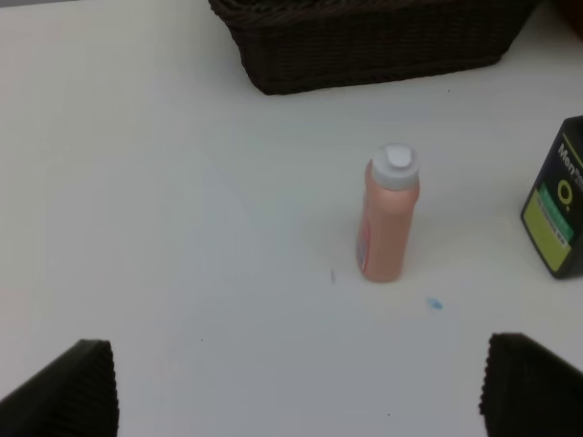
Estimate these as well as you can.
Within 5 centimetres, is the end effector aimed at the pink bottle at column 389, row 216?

No.

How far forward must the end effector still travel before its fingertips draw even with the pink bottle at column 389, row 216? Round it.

23 centimetres.

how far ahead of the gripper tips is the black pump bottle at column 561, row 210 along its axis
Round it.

25 centimetres.

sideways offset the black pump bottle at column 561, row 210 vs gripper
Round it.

Right by 18 centimetres.

